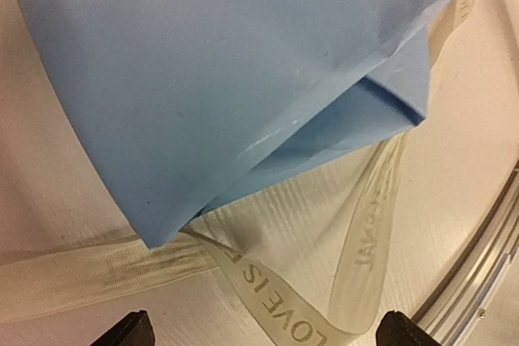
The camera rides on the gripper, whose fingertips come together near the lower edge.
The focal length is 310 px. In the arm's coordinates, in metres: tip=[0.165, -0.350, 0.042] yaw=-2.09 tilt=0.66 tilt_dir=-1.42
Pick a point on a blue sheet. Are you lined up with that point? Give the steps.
Blue sheet: pixel (195, 94)
Going straight down, the gripper lands at: (220, 285)
Error right in the picture ≈ -0.020 m
Error up in the picture ≈ 0.075 m
Picture right, in the arm's axes = (cos(yaw), sin(yaw)) = (cos(-2.09), sin(-2.09)) = (-0.496, -0.868)
Picture up, in the arm's axes = (-sin(yaw), cos(yaw)) = (0.868, -0.496)
Move = error right × picture right + error up × picture up = -0.020 × (-0.496, -0.868) + 0.075 × (0.868, -0.496) = (0.075, -0.020) m
Goal = tip + move = (0.165, -0.350) + (0.075, -0.020) = (0.240, -0.370) m
Distance to move = √(0.075² + (-0.020)²) = 0.078 m
Lined up (within 0.02 m)? 0.078 ≥ 0.02, so no
